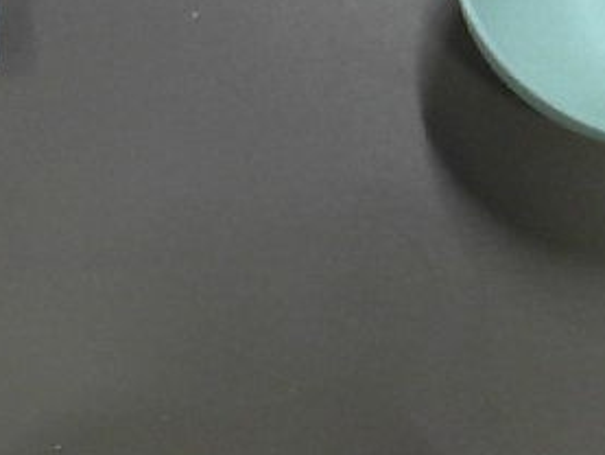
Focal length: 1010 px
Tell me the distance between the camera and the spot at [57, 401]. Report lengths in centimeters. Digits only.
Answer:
35.1
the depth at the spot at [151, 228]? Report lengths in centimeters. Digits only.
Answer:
36.1
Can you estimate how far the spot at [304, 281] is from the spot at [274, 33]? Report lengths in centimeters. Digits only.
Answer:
9.2
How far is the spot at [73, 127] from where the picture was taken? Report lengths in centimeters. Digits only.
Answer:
36.9
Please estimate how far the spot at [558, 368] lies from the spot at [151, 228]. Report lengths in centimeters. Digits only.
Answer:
14.4
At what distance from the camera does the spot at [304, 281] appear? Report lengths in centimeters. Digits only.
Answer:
35.7
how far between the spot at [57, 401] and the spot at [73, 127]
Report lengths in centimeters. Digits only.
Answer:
10.0
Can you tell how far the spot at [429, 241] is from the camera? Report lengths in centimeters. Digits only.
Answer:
35.8
